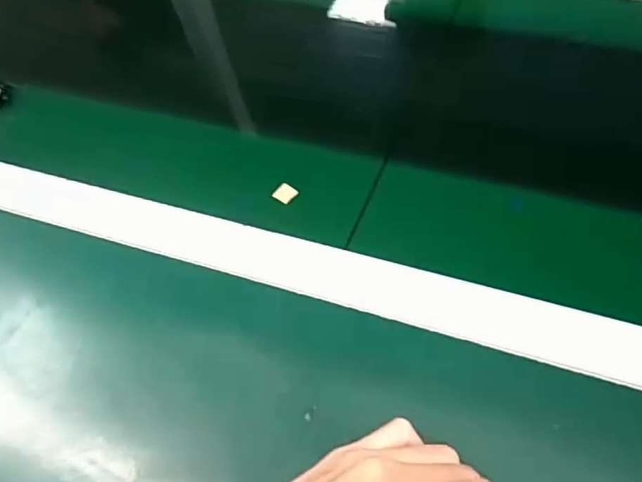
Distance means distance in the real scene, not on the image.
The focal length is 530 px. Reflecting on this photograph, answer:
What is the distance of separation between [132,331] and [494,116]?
617 millimetres

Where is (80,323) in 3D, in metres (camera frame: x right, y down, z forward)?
(-0.332, 0.111, 0.820)

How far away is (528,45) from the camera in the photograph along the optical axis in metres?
0.567

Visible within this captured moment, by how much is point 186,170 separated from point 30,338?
0.344m

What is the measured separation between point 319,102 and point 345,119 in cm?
5.5

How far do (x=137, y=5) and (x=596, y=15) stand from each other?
43.87 inches

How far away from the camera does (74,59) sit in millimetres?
1448

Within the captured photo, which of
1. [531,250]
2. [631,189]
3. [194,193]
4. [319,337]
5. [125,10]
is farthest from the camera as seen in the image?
[125,10]

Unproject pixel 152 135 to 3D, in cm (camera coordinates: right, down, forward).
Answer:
(-18.0, -12.0, 60.8)

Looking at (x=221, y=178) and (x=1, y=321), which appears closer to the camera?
(x=221, y=178)

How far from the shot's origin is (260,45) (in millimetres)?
918

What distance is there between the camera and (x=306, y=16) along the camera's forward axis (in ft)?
2.925

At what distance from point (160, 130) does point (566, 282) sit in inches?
18.51

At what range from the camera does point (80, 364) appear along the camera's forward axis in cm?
82.5

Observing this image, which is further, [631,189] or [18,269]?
[18,269]

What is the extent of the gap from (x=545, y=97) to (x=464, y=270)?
0.221 metres

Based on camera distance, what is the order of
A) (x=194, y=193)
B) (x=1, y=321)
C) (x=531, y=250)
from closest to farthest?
(x=531, y=250) < (x=194, y=193) < (x=1, y=321)

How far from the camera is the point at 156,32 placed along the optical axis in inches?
53.43

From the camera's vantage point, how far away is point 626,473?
0.444 meters

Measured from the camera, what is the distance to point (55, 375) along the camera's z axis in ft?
2.642

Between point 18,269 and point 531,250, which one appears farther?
point 18,269

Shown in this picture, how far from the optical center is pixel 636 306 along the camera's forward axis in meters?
0.455

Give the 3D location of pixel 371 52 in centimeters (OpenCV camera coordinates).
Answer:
(9.1, -32.8, 89.0)
